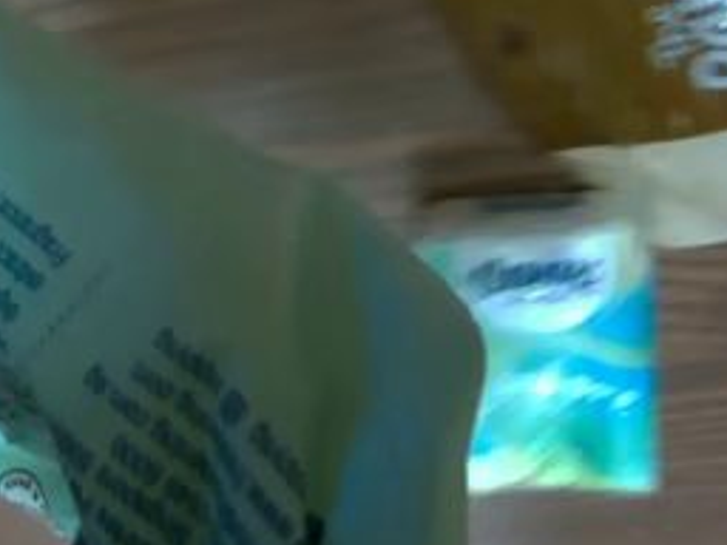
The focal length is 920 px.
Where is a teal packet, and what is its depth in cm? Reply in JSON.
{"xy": [538, 254], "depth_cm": 21.4}
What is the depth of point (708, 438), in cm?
25.6
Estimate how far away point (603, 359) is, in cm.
21.6
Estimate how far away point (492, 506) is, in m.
0.27
